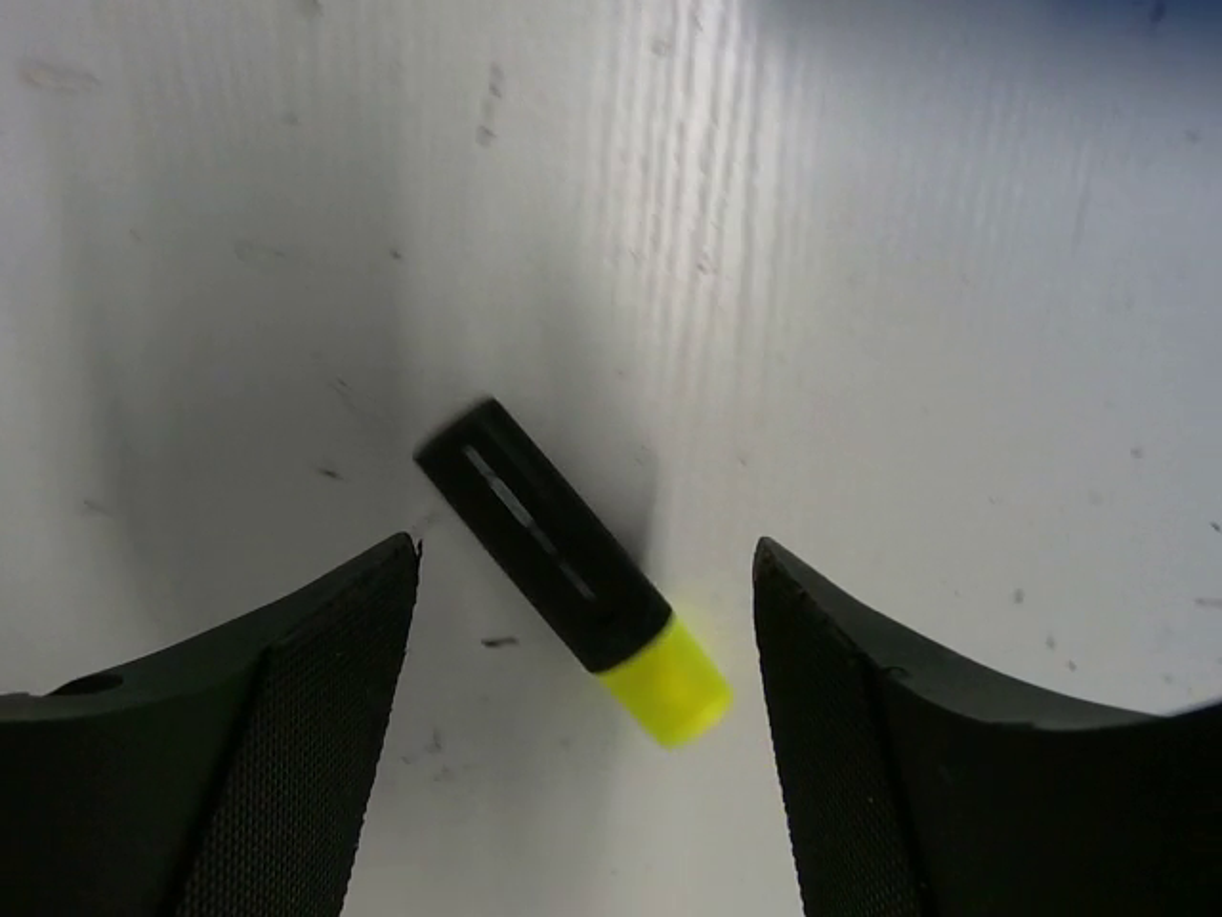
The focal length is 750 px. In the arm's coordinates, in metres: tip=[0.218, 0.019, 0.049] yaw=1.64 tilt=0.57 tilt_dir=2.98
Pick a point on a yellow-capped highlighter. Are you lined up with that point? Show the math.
Yellow-capped highlighter: pixel (485, 467)
Where the gripper would land: (566, 497)
Gap right in the picture ≈ -0.018 m
Gap up in the picture ≈ 0.009 m
Picture right, in the arm's axes = (cos(yaw), sin(yaw)) = (cos(1.64), sin(1.64)) = (-0.069, 0.998)
Picture up, in the arm's axes = (-sin(yaw), cos(yaw)) = (-0.998, -0.069)
Move = gap right × picture right + gap up × picture up = -0.018 × (-0.069, 0.998) + 0.009 × (-0.998, -0.069) = (-0.008, -0.019) m
Goal = tip + move = (0.218, 0.019) + (-0.008, -0.019) = (0.210, 0.000) m
Distance to move = √((-0.008)² + (-0.019)²) = 0.021 m
Lined up (within 0.02 m)? 0.021 ≥ 0.02, so no
